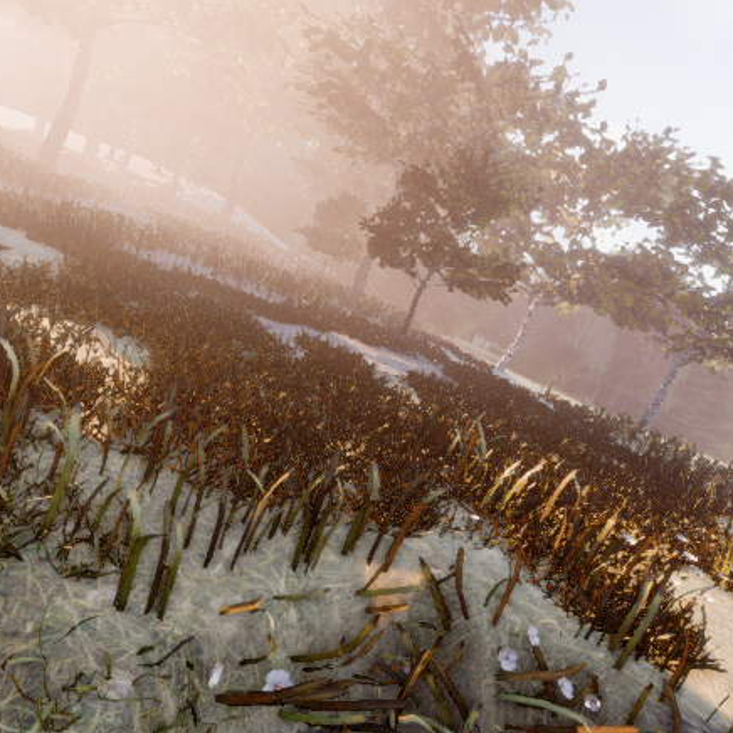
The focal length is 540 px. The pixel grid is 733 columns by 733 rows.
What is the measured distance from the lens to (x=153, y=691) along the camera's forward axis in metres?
3.53

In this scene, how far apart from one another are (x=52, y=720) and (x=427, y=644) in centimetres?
368

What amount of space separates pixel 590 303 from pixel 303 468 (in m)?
38.7

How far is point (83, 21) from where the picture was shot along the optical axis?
39875 mm

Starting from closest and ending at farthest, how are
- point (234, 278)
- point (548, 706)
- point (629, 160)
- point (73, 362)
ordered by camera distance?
point (548, 706) → point (73, 362) → point (234, 278) → point (629, 160)

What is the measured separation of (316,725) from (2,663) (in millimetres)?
2425

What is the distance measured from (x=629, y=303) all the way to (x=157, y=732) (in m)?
36.5

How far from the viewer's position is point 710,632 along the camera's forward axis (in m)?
7.58

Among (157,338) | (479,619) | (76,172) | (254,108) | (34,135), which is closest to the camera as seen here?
(479,619)

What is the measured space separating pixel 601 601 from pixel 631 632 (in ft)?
1.47

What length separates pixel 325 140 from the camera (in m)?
57.2

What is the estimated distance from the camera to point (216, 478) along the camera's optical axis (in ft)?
18.9

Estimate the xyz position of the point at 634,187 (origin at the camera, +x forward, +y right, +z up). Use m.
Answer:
(40.14, 19.83, 13.22)

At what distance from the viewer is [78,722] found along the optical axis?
300 centimetres

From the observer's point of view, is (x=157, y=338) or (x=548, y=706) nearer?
(x=548, y=706)

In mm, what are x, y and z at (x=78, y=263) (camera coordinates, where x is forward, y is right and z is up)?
(14025, -7518, 2679)

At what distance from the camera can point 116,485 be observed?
17.8 feet

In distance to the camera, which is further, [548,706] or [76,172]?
[76,172]

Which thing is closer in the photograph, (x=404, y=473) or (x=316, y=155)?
(x=404, y=473)

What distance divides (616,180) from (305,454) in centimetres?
3950

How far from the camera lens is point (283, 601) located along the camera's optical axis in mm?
4795

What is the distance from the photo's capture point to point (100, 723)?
3.04 metres

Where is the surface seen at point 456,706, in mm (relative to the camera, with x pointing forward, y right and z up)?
(5118, 860, -3275)
